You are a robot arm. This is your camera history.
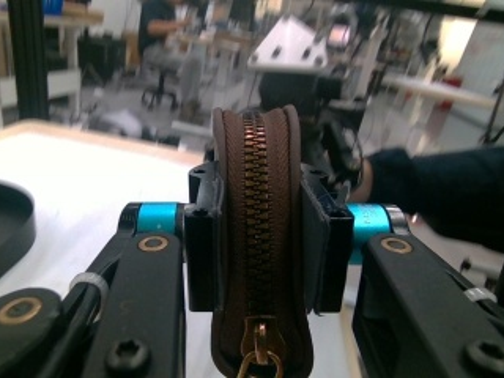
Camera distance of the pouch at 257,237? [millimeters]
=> 94 mm, roughly.
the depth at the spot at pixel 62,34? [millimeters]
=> 2279 mm from the camera.
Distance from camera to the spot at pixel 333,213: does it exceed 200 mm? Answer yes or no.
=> No
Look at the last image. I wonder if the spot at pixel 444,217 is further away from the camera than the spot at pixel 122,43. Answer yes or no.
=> No
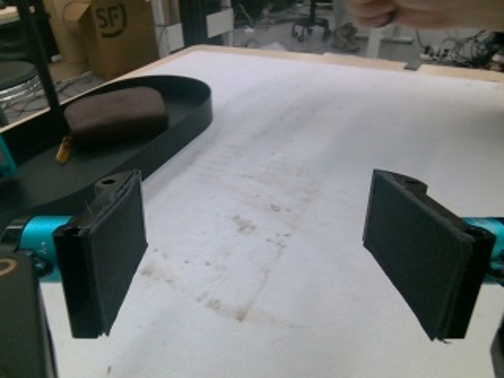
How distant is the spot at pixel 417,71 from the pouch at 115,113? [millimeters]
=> It's about 440 mm.
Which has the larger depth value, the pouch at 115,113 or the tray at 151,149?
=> I'd go with the pouch.
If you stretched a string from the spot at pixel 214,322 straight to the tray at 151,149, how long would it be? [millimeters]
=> Roughly 172 mm.
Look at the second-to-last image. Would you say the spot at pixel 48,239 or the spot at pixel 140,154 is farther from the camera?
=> The spot at pixel 140,154, by depth.
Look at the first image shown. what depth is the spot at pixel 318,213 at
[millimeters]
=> About 84 mm.
